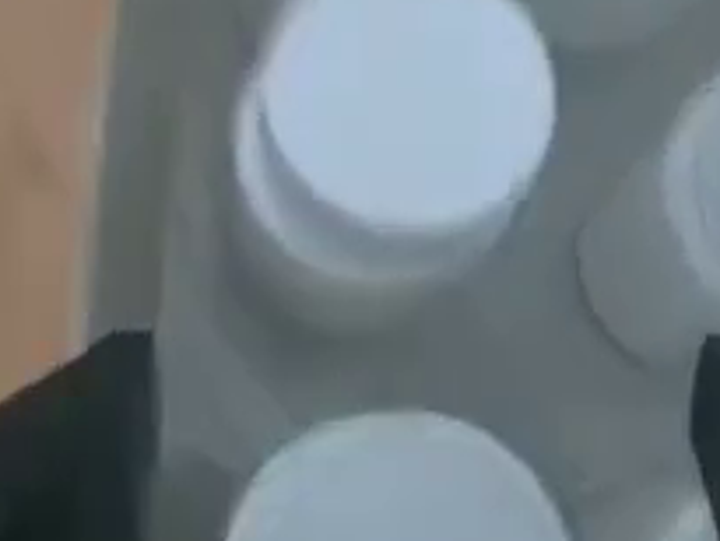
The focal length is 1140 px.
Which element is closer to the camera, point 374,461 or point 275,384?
point 374,461

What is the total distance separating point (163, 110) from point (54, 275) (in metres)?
0.036

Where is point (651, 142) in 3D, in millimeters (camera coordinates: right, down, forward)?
(54, -24, 214)

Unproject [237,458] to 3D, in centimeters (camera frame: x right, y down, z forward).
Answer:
(-2.1, 3.1, 19.2)

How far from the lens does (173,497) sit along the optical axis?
0.190 m

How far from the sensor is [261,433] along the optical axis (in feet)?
0.635

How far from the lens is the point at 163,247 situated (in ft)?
0.655

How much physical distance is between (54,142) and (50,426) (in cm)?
13.0

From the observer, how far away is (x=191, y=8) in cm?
21.0

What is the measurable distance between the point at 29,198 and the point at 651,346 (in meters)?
0.110

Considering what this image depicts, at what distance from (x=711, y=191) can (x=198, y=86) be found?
0.096 meters

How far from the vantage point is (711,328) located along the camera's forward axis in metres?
0.169

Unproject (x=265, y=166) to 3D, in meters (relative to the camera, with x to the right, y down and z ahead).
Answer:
(-0.013, -0.014, 0.150)

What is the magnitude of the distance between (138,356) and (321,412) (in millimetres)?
96

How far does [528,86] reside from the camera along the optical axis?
0.473 ft

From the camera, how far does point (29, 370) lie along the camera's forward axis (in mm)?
195

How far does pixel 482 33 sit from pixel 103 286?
3.40 inches

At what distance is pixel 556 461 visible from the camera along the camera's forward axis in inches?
7.79

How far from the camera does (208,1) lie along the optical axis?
0.690 ft
